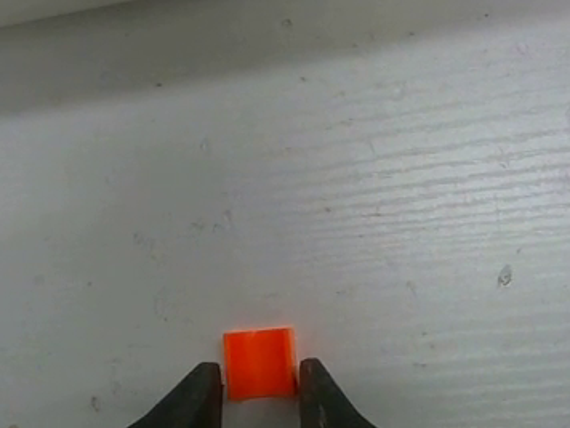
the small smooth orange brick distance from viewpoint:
6 inches
